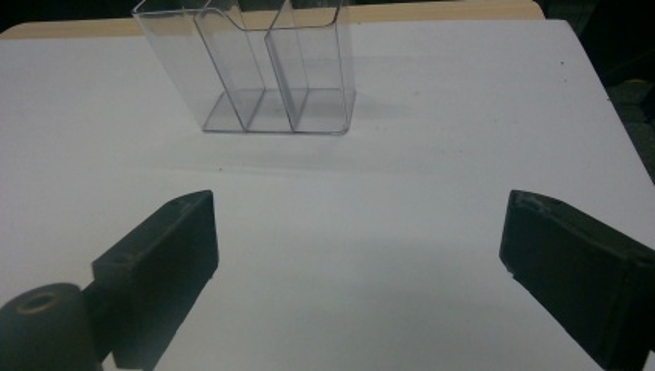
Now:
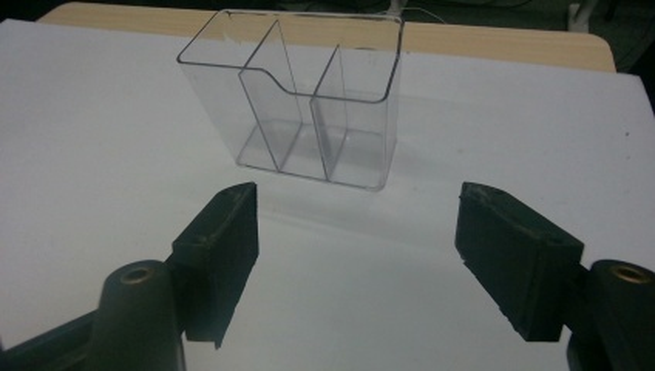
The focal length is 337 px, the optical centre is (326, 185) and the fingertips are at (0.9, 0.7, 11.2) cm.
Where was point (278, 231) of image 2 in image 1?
[247, 183]
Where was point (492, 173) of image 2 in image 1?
[447, 108]
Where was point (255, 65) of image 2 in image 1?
[208, 9]
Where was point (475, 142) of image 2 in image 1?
[429, 85]
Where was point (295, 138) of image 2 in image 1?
[260, 100]
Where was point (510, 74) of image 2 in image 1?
[453, 30]
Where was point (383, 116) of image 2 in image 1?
[335, 45]
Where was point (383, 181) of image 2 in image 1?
[347, 125]
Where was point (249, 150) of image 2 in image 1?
[216, 117]
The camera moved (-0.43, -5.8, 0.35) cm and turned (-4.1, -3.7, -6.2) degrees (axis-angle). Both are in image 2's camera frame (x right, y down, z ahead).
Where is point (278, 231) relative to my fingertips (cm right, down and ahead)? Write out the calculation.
In image 1: (247, 183)
Lens distortion: small
Corrected for the turn = (247, 183) rotated by (4.1, 3.7, 6.2) degrees = (271, 152)
Disparity in y = 152 − 231 = -79 px
Pixels from centre = 152 − 185 = -33 px
Depth = (focal length × move down − pixels from centre × move ahead) / disparity = (337 × (-5.8) − (-33) × 0.35) / (-79) = (-1954.6 − (-11.55)) / (-79) = -1943.05 / (-79) = 24.6 cm
Right of the camera = (x − centre x) × depth / focal length = (278 − 326) × 24.6 / 337 = -3.5 cm
Down from the camera = (y − centre y) × depth / focal length = (231 − 185) × 24.6 / 337 = 3.4 cm
From the fingertips = (right, down, depth) − fingertips = (-3.5, 3.4, 24.6) − (0.9, 0.7, 11.2) = (-4.4, 2.7, 13.4) cm
Between the fingers? no
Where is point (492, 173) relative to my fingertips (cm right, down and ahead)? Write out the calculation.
In image 1: (447, 108)
Lens distortion: small
Corrected for the turn = (447, 108) rotated by (4.1, 3.7, 6.2) degrees = (484, 95)
Disparity in y = 95 − 173 = -78 px
Pixels from centre = 95 − 185 = -90 px
Depth = (focal length × move down − pixels from centre × move ahead) / disparity = (337 × (-5.8) − (-90) × 0.35) / (-78) = (-1954.6 − (-31.5)) / (-78) = -1923.1 / (-78) = 24.7 cm
Right of the camera = (x − centre x) × depth / focal length = (492 − 326) × 24.7 / 337 = 12.2 cm
Down from the camera = (y − centre y) × depth / focal length = (173 − 185) × 24.7 / 337 = -0.9 cm
From the fingertips = (right, down, depth) − fingertips = (12.2, -0.9, 24.7) − (0.9, 0.7, 11.2) = (11.3, -1.6, 13.5) cm
Between the fingers? no
